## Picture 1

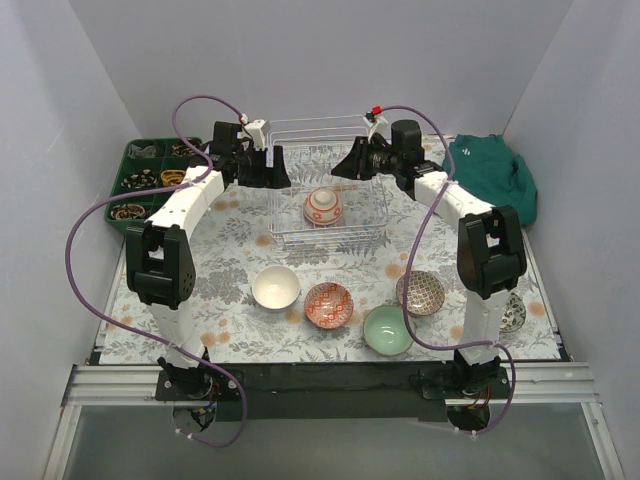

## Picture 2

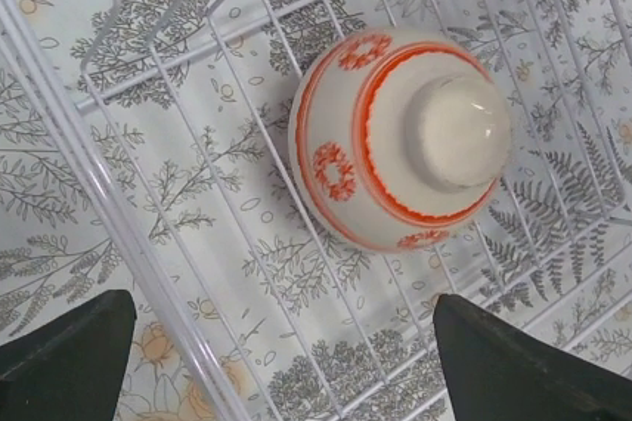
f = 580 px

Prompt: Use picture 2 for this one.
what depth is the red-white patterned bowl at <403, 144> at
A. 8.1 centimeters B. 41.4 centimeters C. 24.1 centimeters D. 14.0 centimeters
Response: C

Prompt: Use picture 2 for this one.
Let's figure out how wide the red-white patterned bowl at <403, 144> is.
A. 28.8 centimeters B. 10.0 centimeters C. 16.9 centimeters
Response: B

